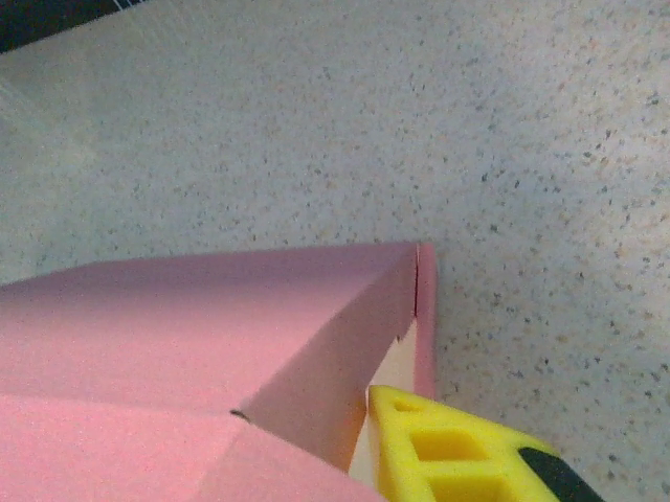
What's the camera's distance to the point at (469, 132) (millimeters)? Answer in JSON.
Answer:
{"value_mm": 228}
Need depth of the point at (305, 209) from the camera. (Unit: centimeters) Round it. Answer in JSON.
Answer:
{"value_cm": 24}
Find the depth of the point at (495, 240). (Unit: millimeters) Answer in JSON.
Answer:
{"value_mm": 188}
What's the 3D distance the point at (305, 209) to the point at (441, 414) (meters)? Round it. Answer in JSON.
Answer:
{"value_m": 0.18}
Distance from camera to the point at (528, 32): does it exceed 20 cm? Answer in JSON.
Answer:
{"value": true}
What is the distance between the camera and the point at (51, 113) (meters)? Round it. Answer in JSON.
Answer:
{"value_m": 0.45}
